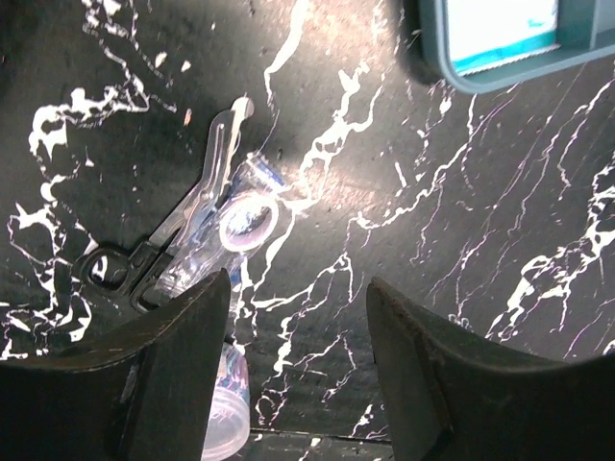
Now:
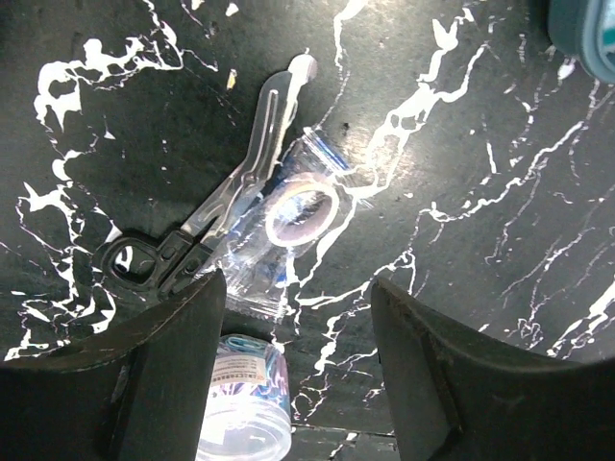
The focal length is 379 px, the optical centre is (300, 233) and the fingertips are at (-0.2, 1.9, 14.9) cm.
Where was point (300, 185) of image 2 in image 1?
[247, 199]
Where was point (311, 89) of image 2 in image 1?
[251, 124]
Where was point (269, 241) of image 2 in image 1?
[222, 246]
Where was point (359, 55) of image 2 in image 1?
[286, 97]
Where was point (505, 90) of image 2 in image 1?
[402, 121]
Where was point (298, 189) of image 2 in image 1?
[245, 203]
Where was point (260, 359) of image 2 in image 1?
[223, 359]
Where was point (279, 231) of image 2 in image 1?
[230, 238]
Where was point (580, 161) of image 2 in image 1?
[472, 175]
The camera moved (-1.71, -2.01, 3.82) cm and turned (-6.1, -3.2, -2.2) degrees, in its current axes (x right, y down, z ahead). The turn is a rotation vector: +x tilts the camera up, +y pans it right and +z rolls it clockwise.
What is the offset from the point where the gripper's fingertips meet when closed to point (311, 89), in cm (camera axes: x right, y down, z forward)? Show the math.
Match in image 1: (251, 124)
Lens distortion: small
With the camera's turn undone = (251, 124) rotated by (6.1, 3.2, 2.2) degrees = (276, 78)
Shift in x = 276 − 311 = -35 px
Pixels from centre = 276 − 300 = -24 px
Depth = (focal length × move right − pixels from centre × move ahead) ÷ shift = (379 × (-1.71) − (-24) × 3.82) ÷ (-35) = (-648.09 − (-91.68)) ÷ (-35) = -556.41 ÷ (-35) = 15.9 cm
Right of the camera = (x − centre x) × depth ÷ focal length = (311 − 300) × 15.9 ÷ 379 = 0.5 cm
Down from the camera = (y − centre y) × depth ÷ focal length = (89 − 233) × 15.9 ÷ 379 = -6.0 cm
Offset = (right, down, depth) − fingertips = (0.5, -6.0, 15.9) − (-0.2, 1.9, 14.9) = (0.7, -7.9, 1.0) cm
Would the fingertips close on that exact spot? no
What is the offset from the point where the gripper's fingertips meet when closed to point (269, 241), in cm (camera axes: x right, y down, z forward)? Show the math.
Match in image 1: (222, 246)
Lens distortion: small
With the camera's turn undone = (222, 246) rotated by (6.1, 3.2, 2.2) degrees = (244, 203)
Shift in y = 203 − 241 = -38 px
Pixels from centre = 203 − 233 = -30 px
Depth = (focal length × move down − pixels from centre × move ahead) ÷ shift = (379 × (-2.01) − (-30) × 3.82) ÷ (-38) = (-761.79 − (-114.6)) ÷ (-38) = -647.19 ÷ (-38) = 17.0 cm
Right of the camera = (x − centre x) × depth ÷ focal length = (269 − 300) × 17.0 ÷ 379 = -1.4 cm
Down from the camera = (y − centre y) × depth ÷ focal length = (241 − 233) × 17.0 ÷ 379 = 0.4 cm
Offset = (right, down, depth) − fingertips = (-1.4, 0.4, 17.0) − (-0.2, 1.9, 14.9) = (-1.2, -1.5, 2.1) cm
Would the fingertips close on that exact spot? no
